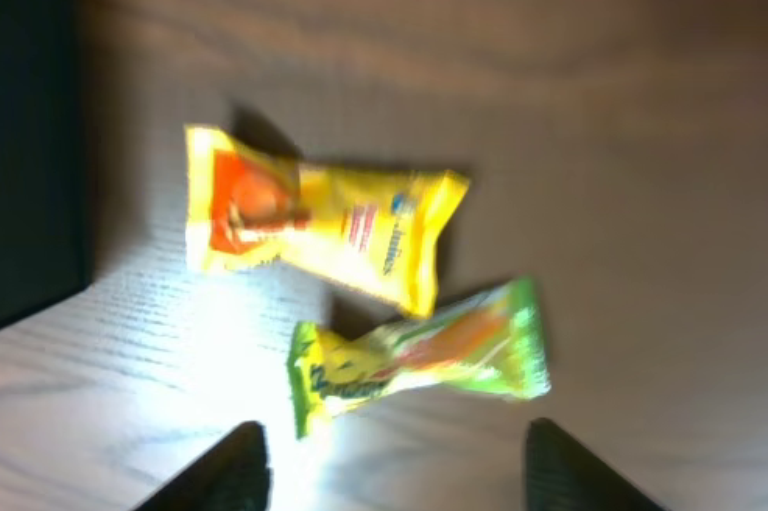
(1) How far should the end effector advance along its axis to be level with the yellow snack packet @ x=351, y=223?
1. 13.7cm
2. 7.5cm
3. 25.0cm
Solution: 1
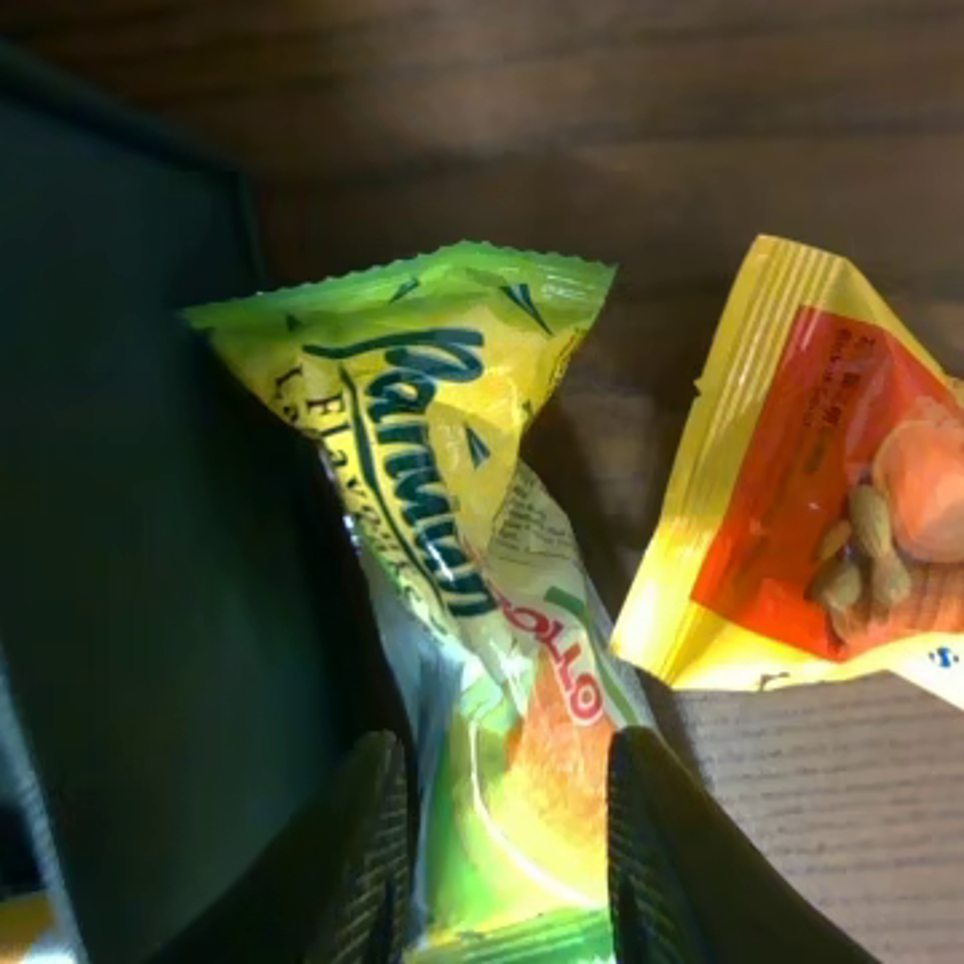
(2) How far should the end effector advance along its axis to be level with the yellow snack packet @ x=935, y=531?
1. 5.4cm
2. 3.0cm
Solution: 2
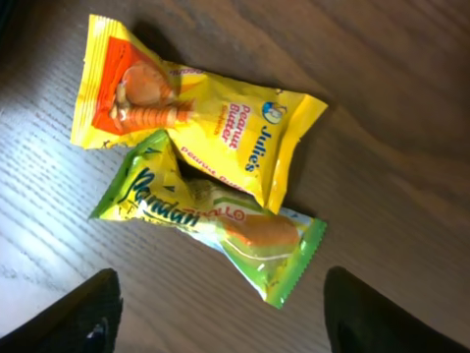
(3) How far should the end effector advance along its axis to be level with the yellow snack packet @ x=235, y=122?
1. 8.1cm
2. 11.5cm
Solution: 1
